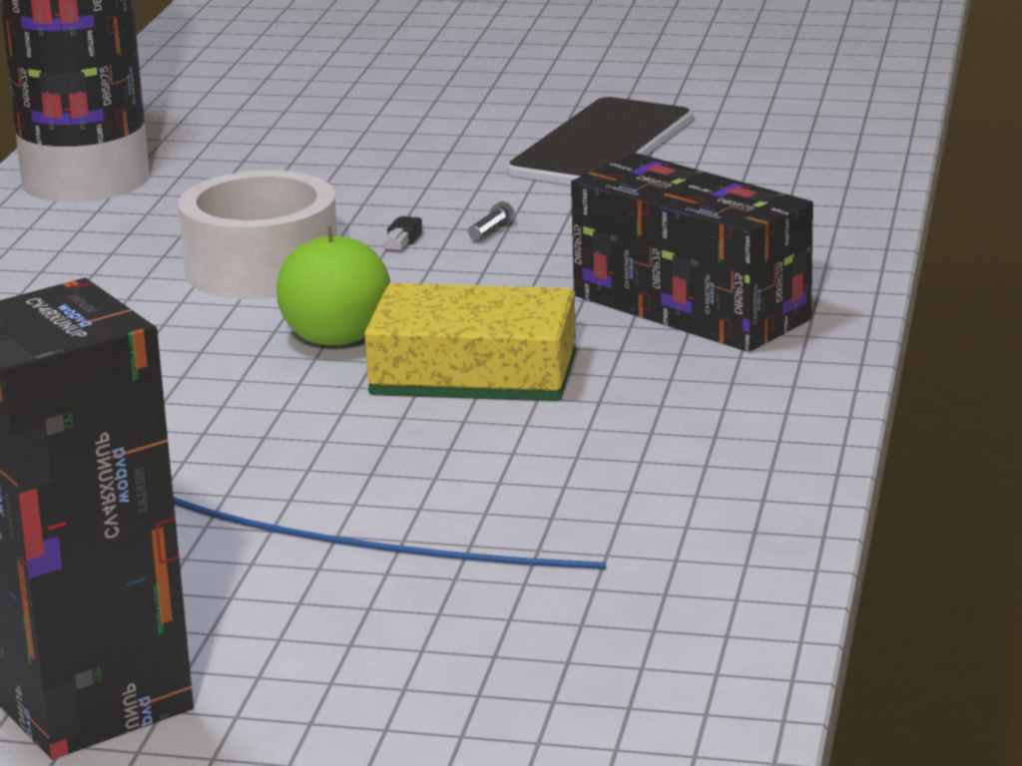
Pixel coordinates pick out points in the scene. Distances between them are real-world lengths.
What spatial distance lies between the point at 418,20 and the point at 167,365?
0.669 m

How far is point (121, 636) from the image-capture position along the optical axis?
1.209 meters

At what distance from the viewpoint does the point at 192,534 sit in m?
1.401

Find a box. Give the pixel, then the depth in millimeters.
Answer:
(693,250), 1584 millimeters

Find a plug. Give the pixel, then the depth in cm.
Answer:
(402,232), 174.6 cm

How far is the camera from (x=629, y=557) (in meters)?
1.364

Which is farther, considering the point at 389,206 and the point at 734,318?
the point at 389,206

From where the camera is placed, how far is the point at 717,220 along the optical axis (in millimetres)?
1565

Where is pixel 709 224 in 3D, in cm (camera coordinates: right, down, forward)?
(11.4, -9.1, 156.9)

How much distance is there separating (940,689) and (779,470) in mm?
1259

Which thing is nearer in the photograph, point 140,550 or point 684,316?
point 140,550

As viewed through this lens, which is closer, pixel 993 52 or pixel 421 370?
pixel 421 370

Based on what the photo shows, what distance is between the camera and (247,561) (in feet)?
4.505

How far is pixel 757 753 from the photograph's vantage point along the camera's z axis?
3.929 ft

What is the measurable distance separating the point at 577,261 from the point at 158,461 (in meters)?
0.516

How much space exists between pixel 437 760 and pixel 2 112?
324.9 cm

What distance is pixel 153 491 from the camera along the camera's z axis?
1.192 metres

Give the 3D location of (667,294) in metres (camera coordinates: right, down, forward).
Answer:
(0.093, -0.052, 1.611)

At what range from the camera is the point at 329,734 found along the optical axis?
1223 mm
